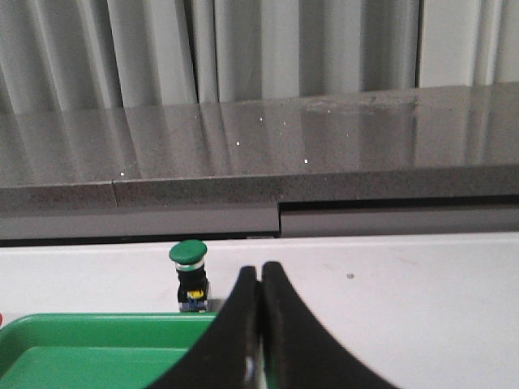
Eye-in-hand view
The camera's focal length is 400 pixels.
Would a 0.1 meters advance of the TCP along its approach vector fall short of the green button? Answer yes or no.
Yes.
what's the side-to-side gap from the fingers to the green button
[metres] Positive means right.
-0.07
